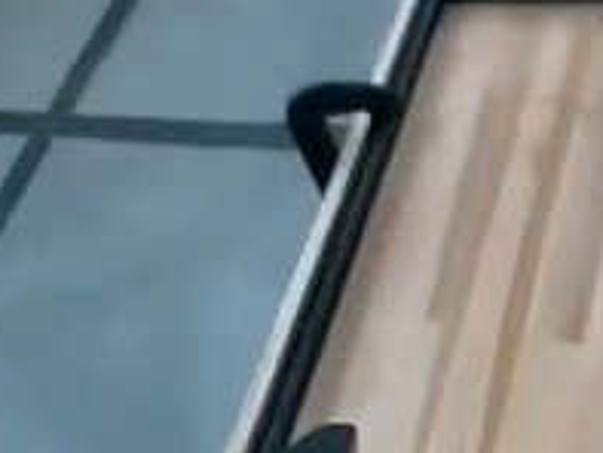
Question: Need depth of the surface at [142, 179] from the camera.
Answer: Depth: 2.33m.

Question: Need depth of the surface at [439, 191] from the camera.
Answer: Depth: 0.75m.

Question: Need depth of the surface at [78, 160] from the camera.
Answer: Depth: 2.44m.

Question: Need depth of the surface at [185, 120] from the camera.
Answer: Depth: 2.40m.

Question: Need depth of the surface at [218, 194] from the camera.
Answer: Depth: 2.22m.

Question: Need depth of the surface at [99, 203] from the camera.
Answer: Depth: 2.33m.

